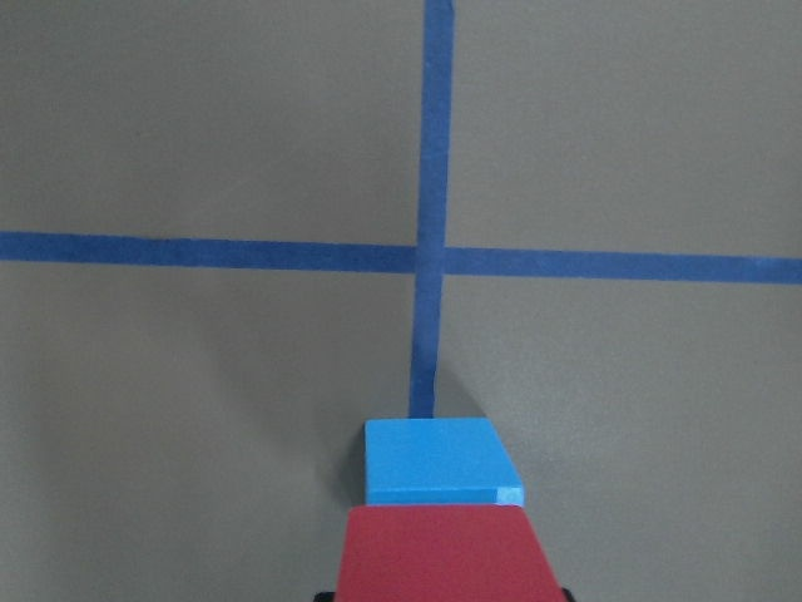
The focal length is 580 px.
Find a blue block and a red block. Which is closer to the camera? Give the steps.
Blue block: pixel (436, 460), depth ≈ 19.3 cm
Red block: pixel (444, 551), depth ≈ 14.3 cm
Comparison: 14.3 < 19.3
Closer to the camera: red block
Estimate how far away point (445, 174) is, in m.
0.20
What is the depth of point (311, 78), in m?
0.19
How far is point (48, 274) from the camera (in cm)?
20.1
